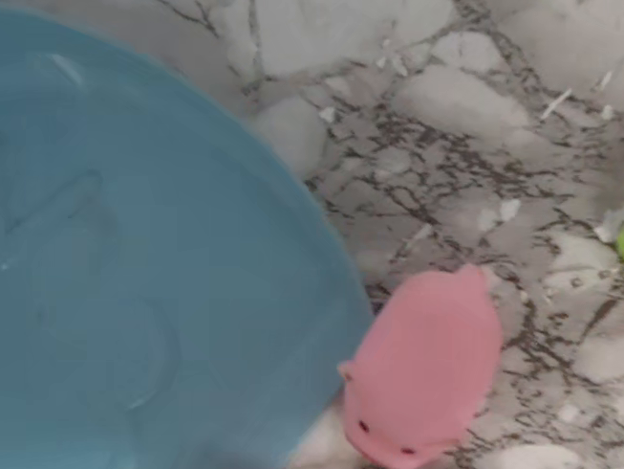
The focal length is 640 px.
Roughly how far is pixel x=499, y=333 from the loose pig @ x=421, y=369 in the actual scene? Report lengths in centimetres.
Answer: 2.2cm.
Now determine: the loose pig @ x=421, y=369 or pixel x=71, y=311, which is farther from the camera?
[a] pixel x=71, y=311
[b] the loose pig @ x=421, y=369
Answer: a
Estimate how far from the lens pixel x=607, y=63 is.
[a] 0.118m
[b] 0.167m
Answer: b
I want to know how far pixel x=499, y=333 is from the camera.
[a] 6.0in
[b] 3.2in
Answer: a
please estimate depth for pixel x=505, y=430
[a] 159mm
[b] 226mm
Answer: a
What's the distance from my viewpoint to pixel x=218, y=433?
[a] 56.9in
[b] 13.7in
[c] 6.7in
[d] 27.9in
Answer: c
